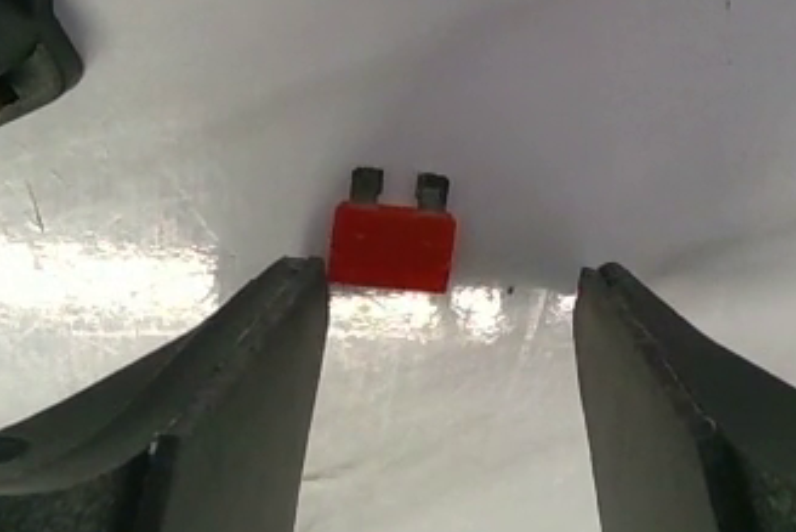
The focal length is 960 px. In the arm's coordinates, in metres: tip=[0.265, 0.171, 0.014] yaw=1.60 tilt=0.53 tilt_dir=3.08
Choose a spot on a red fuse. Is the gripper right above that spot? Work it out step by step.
Red fuse: pixel (391, 241)
Spot straight below the gripper: (431, 282)
Error right in the image ~ -0.007 m
Error up in the image ~ 0.007 m
Image right, in the arm's axes = (cos(yaw), sin(yaw)) = (cos(1.60), sin(1.60)) = (-0.029, 1.000)
Image up, in the arm's axes = (-sin(yaw), cos(yaw)) = (-1.000, -0.029)
Move = error right * image right + error up * image up = -0.007 * (-0.029, 1.000) + 0.007 * (-1.000, -0.029) = (-0.007, -0.007) m
Goal = tip + move = (0.265, 0.171) + (-0.007, -0.007) = (0.258, 0.164) m
Distance to move = sqrt((-0.007)**2 + (-0.007)**2) = 0.010 m
Lined up (within 0.02 m)? 0.010 < 0.02, so yes
